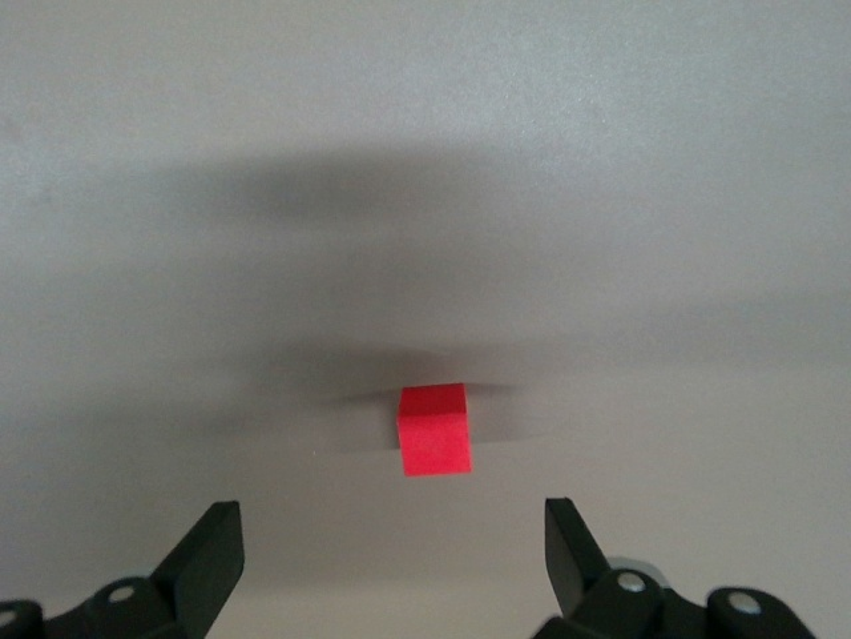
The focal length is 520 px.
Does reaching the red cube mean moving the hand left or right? Right.
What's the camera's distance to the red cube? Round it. 0.26m.
